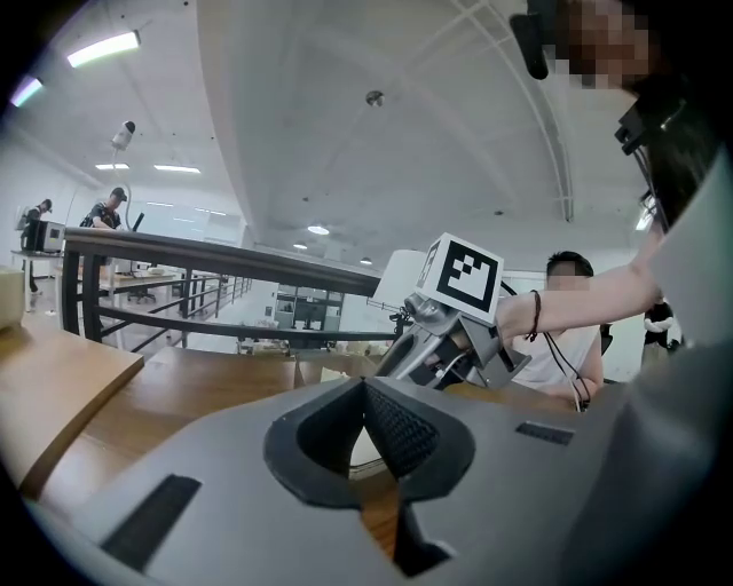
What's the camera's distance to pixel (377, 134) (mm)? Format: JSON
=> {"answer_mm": 2115}
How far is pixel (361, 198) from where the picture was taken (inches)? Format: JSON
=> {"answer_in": 144.1}
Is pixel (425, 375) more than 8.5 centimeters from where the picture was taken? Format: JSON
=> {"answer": true}
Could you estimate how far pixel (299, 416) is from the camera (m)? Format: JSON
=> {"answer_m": 0.062}
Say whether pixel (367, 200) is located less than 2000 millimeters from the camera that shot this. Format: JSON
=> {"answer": false}
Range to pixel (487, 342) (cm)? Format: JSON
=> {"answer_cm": 12.3}
